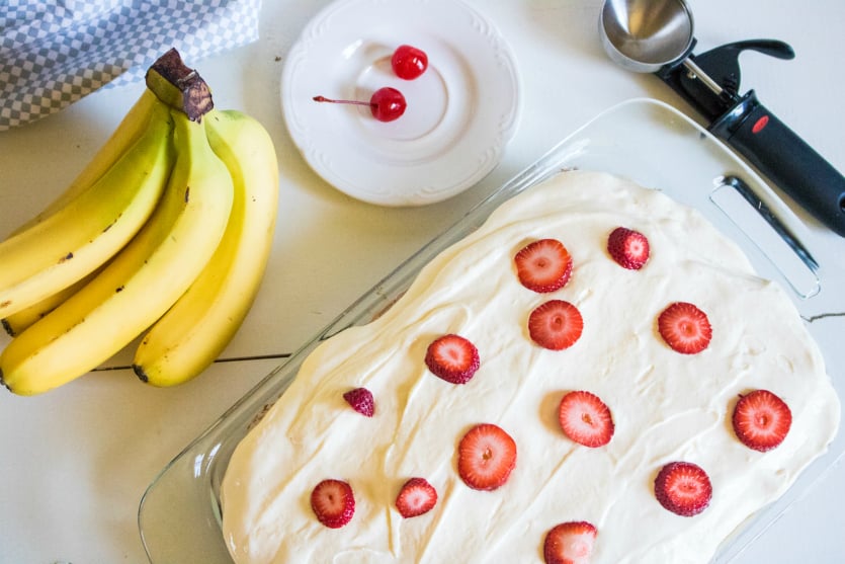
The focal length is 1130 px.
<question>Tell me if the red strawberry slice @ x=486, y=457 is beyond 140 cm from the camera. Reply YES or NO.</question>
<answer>NO.</answer>
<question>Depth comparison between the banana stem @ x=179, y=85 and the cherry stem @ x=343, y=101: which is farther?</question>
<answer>cherry stem</answer>
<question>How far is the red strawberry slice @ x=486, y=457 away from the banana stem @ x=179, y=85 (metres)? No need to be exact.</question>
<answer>0.26</answer>
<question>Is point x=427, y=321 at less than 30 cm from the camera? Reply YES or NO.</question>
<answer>NO.</answer>
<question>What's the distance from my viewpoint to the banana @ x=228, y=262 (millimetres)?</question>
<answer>672</answer>
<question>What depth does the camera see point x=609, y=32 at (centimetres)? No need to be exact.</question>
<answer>76</answer>
